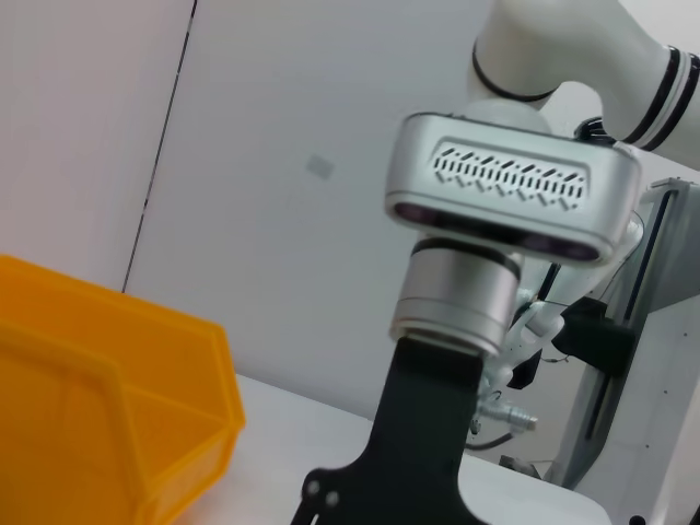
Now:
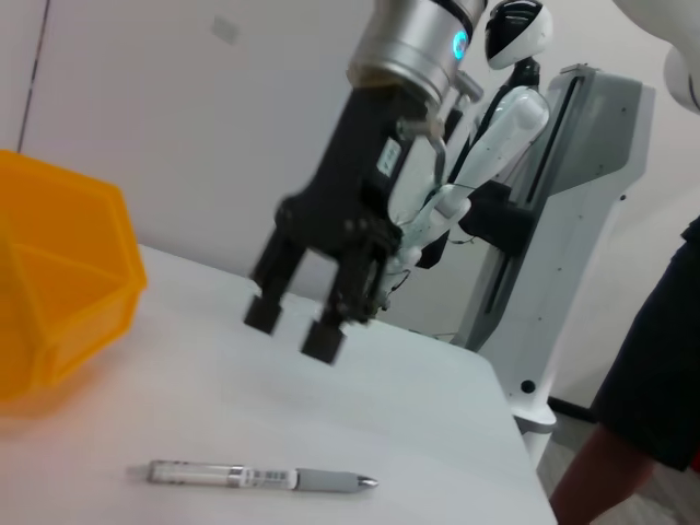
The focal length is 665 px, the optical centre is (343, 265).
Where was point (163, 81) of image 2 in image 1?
[261, 216]
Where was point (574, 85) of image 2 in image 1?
[668, 199]
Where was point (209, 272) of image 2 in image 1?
[301, 403]
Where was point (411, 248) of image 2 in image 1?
[502, 368]
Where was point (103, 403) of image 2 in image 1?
out of view
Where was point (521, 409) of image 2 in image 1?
out of view
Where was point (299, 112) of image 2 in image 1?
[390, 241]
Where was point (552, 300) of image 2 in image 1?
[661, 425]
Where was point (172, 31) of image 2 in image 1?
[271, 170]
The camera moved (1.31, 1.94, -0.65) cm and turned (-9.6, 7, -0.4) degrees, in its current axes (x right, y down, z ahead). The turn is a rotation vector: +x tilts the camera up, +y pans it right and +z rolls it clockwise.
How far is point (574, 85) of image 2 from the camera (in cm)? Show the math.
Same point in image 1: (668, 199)
Lens distortion: small
With the camera's turn undone = (668, 199) rotated by (9.6, -7, 0.4) degrees = (581, 92)
Parallax in x = 581 - 574 = 7 px, too small to triangulate
Depth by eye: about 181.6 cm
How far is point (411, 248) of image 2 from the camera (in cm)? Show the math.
Same point in image 1: (502, 368)
Lens distortion: small
With the camera's turn undone = (502, 368) rotated by (9.6, -7, 0.4) degrees = (416, 255)
Parallax in y = 255 - 248 = 7 px, too small to triangulate
Depth by eye: about 192.3 cm
